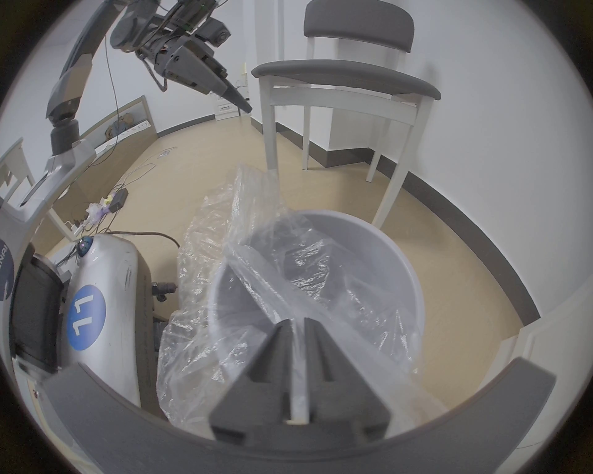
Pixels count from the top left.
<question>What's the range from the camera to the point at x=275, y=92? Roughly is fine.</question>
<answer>around 27 centimeters</answer>
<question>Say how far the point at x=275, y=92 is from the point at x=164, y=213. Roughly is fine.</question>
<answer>around 68 centimeters</answer>
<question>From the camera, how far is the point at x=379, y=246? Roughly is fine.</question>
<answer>around 20 centimeters</answer>
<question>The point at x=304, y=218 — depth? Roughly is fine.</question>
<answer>around 22 centimeters</answer>
